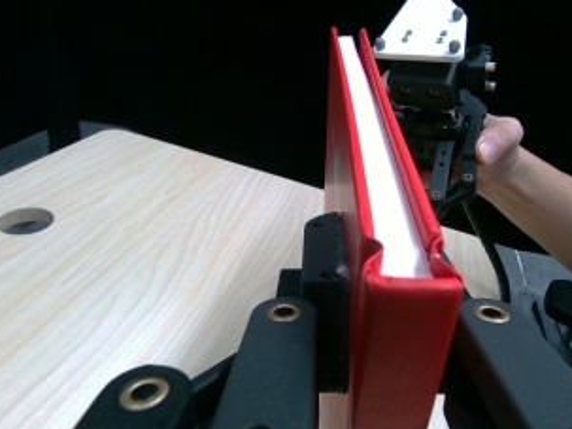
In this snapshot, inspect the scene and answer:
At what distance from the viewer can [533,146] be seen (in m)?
1.102

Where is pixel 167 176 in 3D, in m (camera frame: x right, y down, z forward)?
(-0.161, -0.052, 0.578)

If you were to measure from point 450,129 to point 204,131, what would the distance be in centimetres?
137.4

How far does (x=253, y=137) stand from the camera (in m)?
1.472

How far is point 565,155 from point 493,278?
0.833 m

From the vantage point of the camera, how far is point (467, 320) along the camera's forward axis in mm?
67

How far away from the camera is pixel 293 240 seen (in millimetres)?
496

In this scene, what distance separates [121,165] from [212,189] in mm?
130

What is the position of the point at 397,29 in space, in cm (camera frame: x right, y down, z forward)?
(7.2, -11.9, 25.7)

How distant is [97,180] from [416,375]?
0.549 m

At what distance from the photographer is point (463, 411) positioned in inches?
2.62

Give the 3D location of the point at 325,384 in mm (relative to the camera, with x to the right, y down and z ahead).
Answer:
(8, 34, 81)

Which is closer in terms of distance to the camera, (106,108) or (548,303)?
(548,303)

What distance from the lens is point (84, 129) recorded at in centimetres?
179.4

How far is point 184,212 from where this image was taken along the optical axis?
0.512m

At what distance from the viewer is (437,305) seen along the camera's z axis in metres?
0.055

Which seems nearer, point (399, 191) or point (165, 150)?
point (399, 191)

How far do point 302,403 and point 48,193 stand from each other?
20.89 inches

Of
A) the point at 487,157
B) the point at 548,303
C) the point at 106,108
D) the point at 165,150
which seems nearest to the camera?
the point at 487,157

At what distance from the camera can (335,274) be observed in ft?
0.263

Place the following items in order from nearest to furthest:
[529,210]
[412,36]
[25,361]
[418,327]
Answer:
1. [418,327]
2. [412,36]
3. [25,361]
4. [529,210]

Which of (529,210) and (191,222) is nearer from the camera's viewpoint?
(529,210)

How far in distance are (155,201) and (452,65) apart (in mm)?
387
